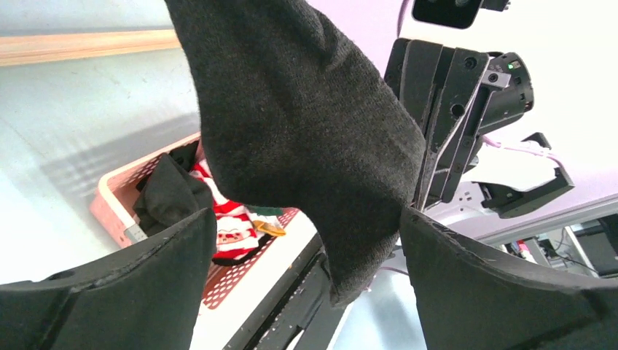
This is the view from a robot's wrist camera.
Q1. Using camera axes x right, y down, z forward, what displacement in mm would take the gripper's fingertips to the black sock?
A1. (3, -34, -2)

